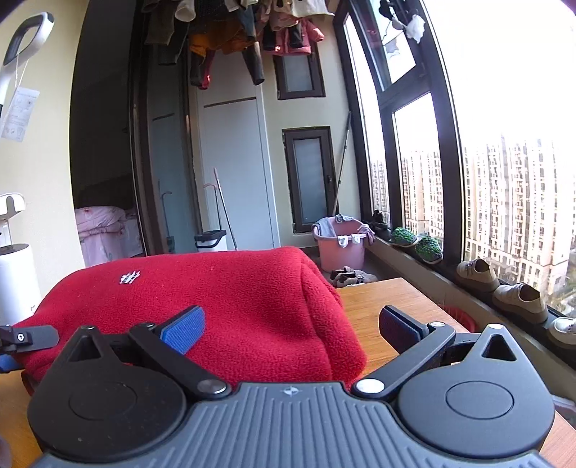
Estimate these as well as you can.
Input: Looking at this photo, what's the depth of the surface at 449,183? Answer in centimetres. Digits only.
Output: 103.0
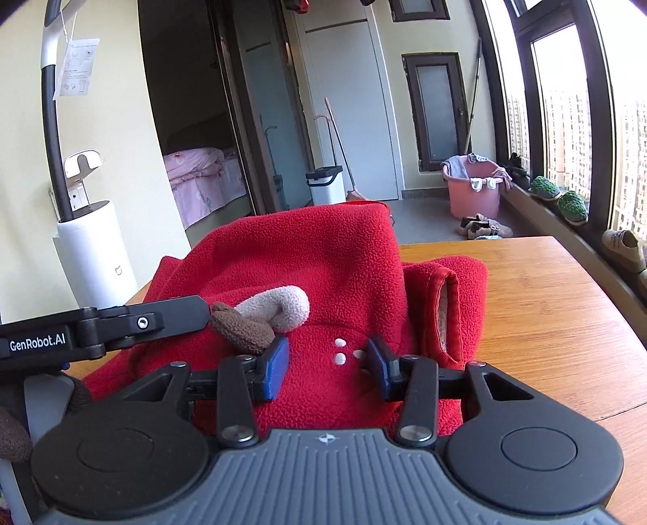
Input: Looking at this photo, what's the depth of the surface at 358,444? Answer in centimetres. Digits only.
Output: 5.5
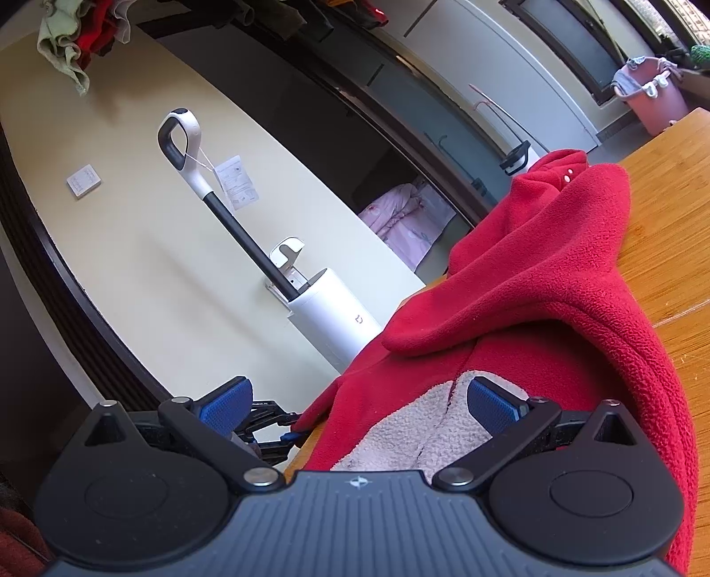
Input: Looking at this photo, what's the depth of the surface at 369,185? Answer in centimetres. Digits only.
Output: 238.9
